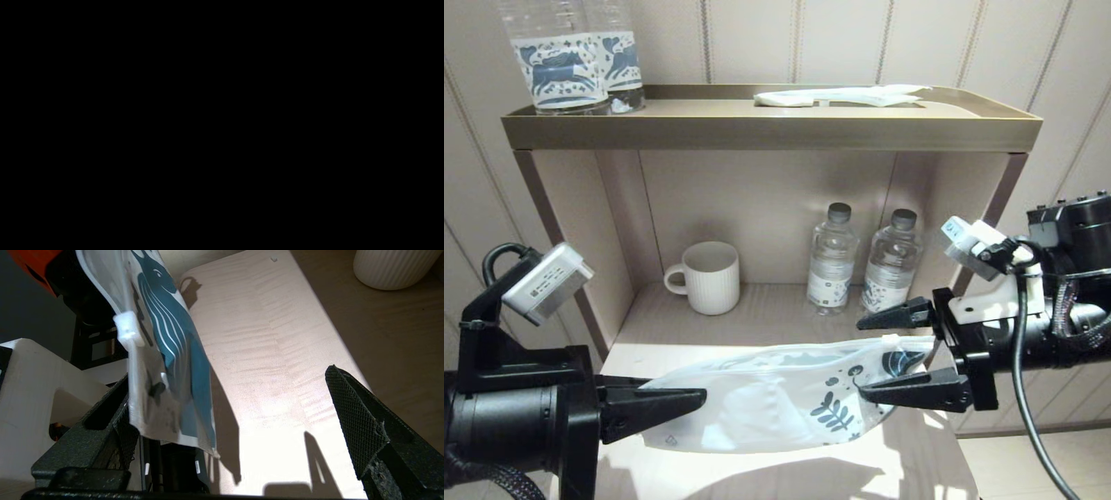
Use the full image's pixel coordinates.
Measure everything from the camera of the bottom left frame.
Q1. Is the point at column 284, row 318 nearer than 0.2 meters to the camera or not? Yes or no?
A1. no

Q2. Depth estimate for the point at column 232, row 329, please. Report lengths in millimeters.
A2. 331 millimeters

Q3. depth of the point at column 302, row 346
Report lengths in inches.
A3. 11.6 inches

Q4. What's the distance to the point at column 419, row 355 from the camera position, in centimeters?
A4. 25.6 centimeters

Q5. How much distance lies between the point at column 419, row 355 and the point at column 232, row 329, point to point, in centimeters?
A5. 22.8 centimeters

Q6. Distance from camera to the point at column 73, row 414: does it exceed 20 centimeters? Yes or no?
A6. yes

